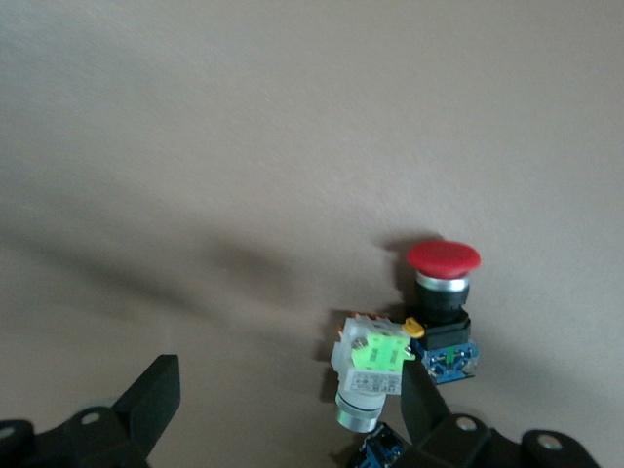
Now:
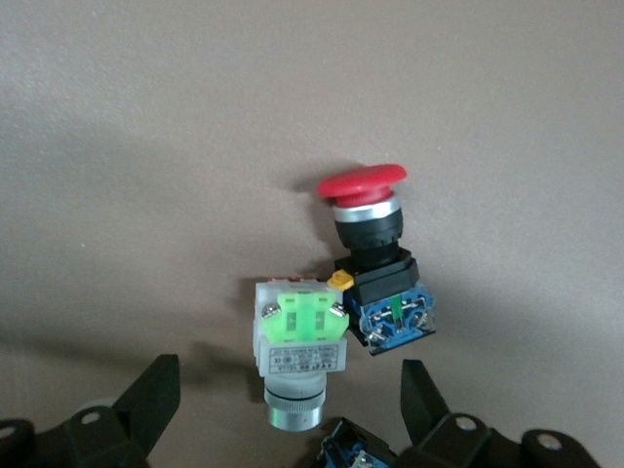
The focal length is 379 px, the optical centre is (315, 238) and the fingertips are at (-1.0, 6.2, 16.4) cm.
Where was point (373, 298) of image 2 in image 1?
[435, 346]
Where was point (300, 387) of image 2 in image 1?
[368, 401]
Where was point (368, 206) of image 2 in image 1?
[445, 280]
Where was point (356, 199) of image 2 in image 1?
[437, 273]
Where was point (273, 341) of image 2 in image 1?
[358, 367]
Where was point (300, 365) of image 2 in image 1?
[373, 386]
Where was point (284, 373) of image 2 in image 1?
[360, 391]
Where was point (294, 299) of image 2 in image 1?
[379, 339]
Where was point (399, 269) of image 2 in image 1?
[458, 328]
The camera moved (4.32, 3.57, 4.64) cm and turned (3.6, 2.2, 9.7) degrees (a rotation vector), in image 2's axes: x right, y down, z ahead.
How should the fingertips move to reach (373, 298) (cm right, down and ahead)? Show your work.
Same point in image 1: (435, 346)
Lens distortion: small
With the camera's turn undone = (435, 346) rotated by (-3.6, -2.2, -9.7) degrees = (440, 350)
Disparity in x = 440 − 373 = 67 px
Pixels from centre = 440 − 315 = 125 px
Depth = (focal length × move right − pixels from centre × move ahead) ÷ disparity = (379 × 4.32 − 125 × 4.64) ÷ 67 = (1637.28 − 580) ÷ 67 = 1057.28 ÷ 67 = 15.8 cm
Right of the camera = (x − centre x) × depth ÷ focal length = (373 − 315) × 15.8 ÷ 379 = 2.4 cm
Down from the camera = (y − centre y) × depth ÷ focal length = (298 − 238) × 15.8 ÷ 379 = 2.5 cm
From the fingertips = (right, down, depth) − fingertips = (2.4, 2.5, 15.8) − (-1.0, 6.2, 16.4) = (3.4, -3.7, -0.6) cm
Would the fingertips close on that exact spot? no
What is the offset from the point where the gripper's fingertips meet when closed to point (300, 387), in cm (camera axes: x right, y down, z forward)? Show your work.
Same point in image 1: (368, 401)
Lens distortion: small
With the camera's turn undone = (368, 401) rotated by (-3.6, -2.2, -9.7) degrees = (384, 418)
Disparity in x = 384 − 300 = 84 px
Pixels from centre = 384 − 315 = 69 px
Depth = (focal length × move right − pixels from centre × move ahead) ÷ disparity = (379 × 4.32 − 69 × 4.64) ÷ 84 = (1637.28 − 320.16) ÷ 84 = 1317.12 ÷ 84 = 15.7 cm
Right of the camera = (x − centre x) × depth ÷ focal length = (300 − 315) × 15.7 ÷ 379 = -0.6 cm
Down from the camera = (y − centre y) × depth ÷ focal length = (387 − 238) × 15.7 ÷ 379 = 6.2 cm
From the fingertips = (right, down, depth) − fingertips = (-0.6, 6.2, 15.7) − (-1.0, 6.2, 16.4) = (0.4, 0.0, -0.7) cm
Would the fingertips close on that exact spot? yes
